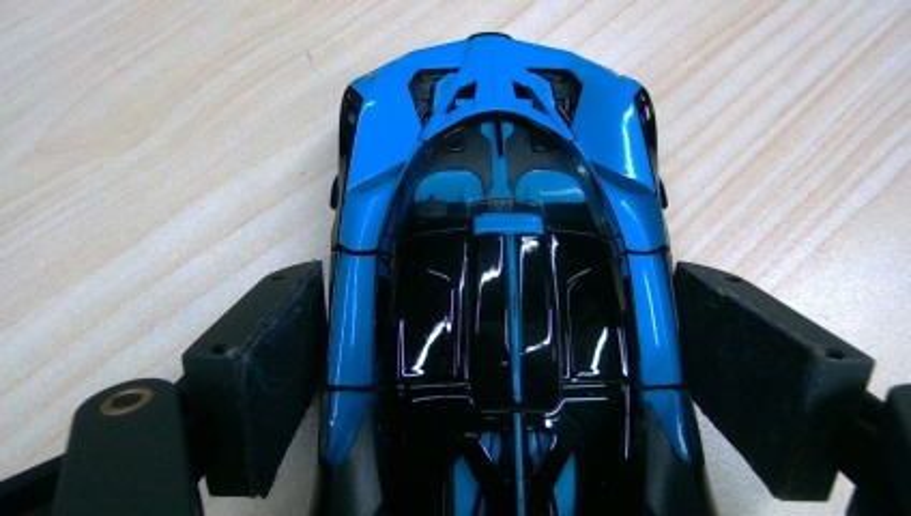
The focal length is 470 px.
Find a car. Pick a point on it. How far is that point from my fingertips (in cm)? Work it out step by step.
Where the fingertips would meet: at (495, 289), depth ≈ 11.4 cm
Car: at (503, 373), depth ≈ 6.9 cm
Forward = object depth − fingertip depth = 6.9 − 11.4 = -4.5 cm
Right of the fingertips ≈ -0.2 cm
Down from the fingertips ≈ 1.0 cm
Total distance = √(forward² + right² + down²) = √((-4.5)² + (-0.2)² + 1.0²) = 4.6 cm
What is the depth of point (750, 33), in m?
0.135
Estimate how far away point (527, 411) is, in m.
0.068
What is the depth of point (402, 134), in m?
0.086
